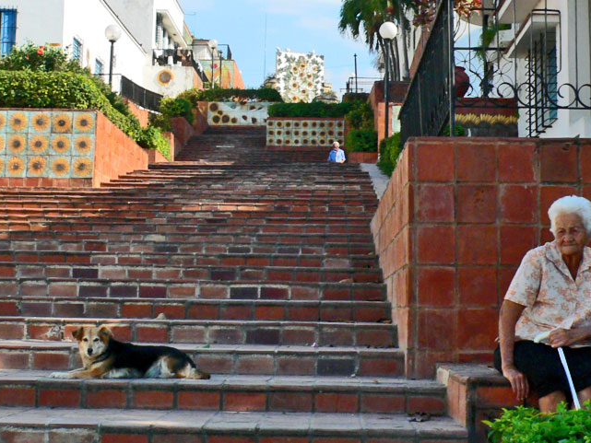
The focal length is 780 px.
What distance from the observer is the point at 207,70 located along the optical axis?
41.2 m

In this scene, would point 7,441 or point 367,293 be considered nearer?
point 7,441

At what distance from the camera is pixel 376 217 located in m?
8.23

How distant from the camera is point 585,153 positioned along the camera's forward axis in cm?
482

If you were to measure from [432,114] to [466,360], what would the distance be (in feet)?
6.68

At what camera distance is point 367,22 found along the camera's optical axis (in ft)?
95.6

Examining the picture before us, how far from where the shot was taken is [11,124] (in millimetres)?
13035

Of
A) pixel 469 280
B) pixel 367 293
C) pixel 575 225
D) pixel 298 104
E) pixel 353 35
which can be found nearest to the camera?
pixel 575 225

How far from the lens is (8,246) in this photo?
889 cm

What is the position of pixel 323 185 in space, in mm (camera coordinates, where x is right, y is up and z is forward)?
(455, 591, 12902)

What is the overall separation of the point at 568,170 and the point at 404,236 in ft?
3.57

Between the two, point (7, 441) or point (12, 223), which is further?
point (12, 223)

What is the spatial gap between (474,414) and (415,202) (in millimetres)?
1419

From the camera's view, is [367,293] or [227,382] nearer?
[227,382]

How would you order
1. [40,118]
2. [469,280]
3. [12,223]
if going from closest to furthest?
1. [469,280]
2. [12,223]
3. [40,118]

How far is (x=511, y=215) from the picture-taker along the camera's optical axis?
15.7 ft

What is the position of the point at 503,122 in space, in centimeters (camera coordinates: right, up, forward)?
(354, 168, 1329)

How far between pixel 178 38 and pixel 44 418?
38.6m

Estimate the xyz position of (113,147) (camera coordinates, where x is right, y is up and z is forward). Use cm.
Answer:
(-318, 129, 1378)

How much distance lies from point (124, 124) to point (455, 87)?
11.4 m

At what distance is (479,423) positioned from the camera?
4.02 m

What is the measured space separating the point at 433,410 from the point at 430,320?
55cm

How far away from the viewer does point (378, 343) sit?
224 inches
